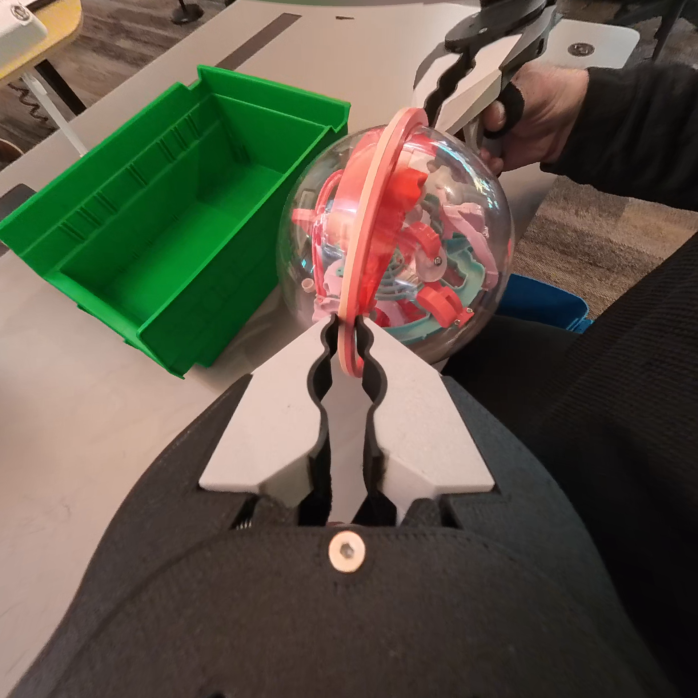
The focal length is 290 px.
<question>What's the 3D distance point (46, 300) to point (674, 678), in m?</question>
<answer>About 0.613m.</answer>
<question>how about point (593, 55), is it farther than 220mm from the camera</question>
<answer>yes</answer>
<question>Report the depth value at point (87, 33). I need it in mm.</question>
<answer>About 2346mm from the camera.</answer>
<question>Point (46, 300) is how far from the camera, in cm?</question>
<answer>Approximately 36.2cm.</answer>
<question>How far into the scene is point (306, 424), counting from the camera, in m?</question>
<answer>I'd say 0.078m.</answer>
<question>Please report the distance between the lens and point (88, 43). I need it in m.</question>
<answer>2.274m or so.</answer>
